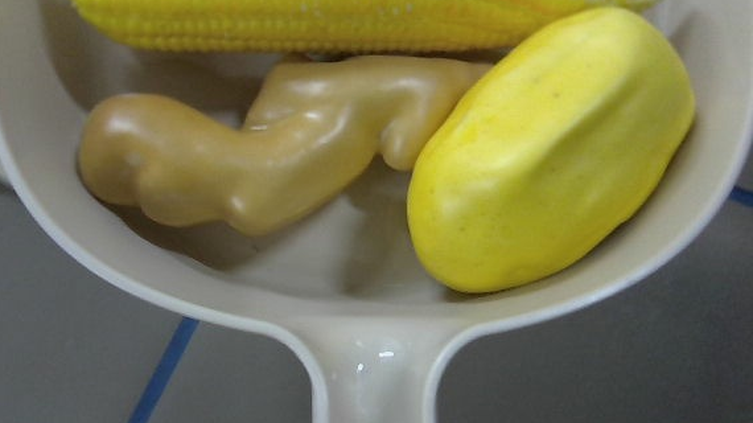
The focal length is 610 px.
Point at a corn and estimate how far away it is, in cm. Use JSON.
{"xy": [217, 7], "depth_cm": 17.9}
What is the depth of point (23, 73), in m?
0.177
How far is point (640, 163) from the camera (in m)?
0.171
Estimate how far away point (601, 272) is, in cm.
16.1
